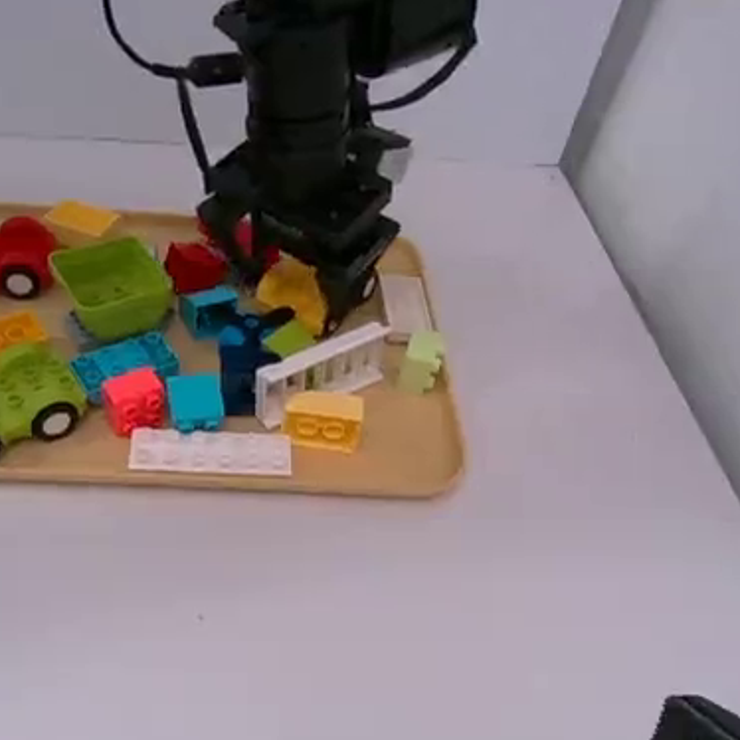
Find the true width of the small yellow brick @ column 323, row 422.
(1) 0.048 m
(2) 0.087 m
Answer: 1
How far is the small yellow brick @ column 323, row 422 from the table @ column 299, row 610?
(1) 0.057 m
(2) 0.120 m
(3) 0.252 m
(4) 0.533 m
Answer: 2
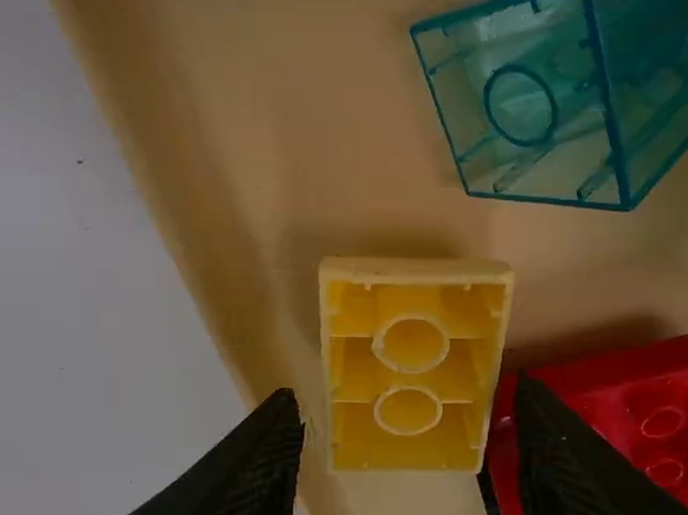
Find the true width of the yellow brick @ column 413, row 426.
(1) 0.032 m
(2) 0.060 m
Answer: 1
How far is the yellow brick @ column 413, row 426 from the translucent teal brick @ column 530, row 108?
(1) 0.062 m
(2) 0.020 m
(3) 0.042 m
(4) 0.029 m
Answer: 1
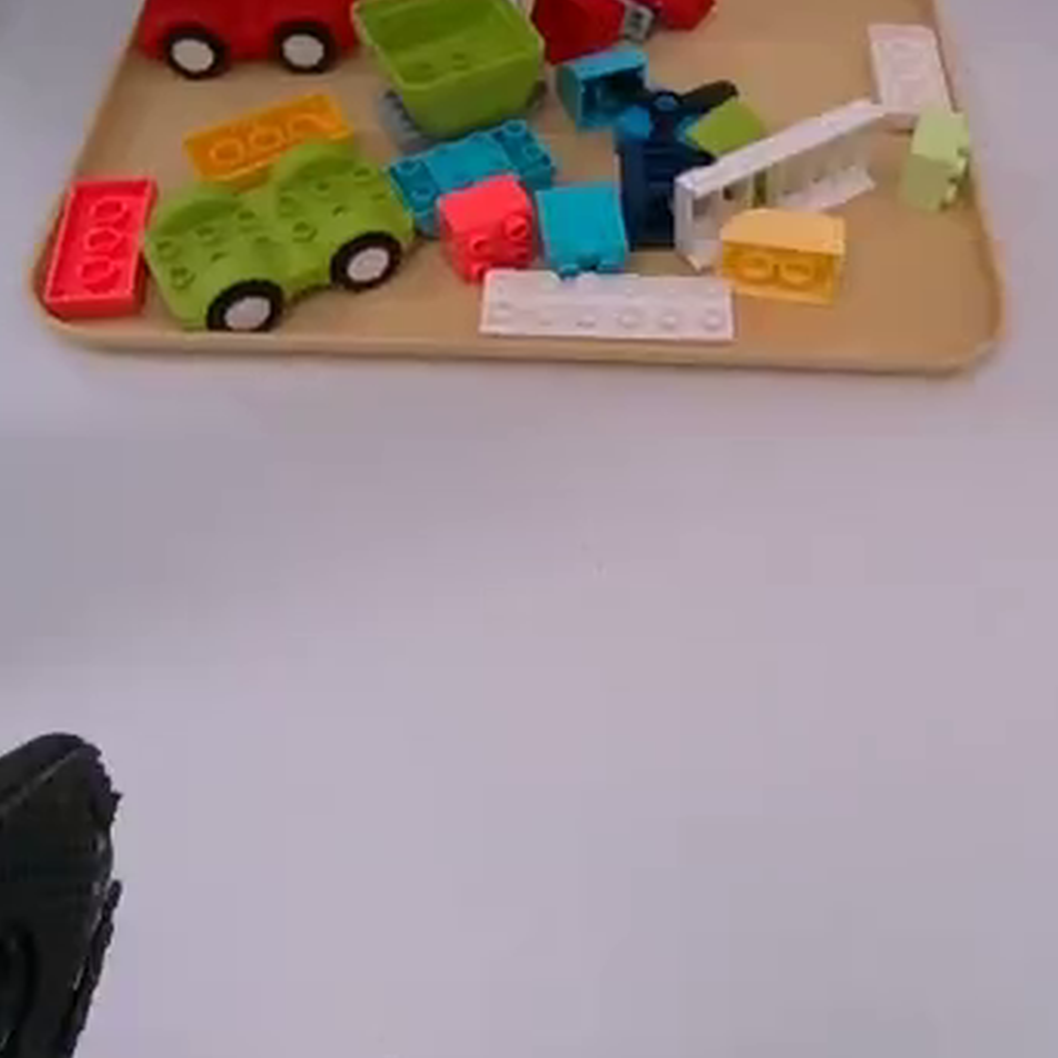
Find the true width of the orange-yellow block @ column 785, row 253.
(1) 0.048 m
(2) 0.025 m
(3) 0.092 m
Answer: 1
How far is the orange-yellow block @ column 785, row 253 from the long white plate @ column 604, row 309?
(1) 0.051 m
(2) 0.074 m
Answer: 2
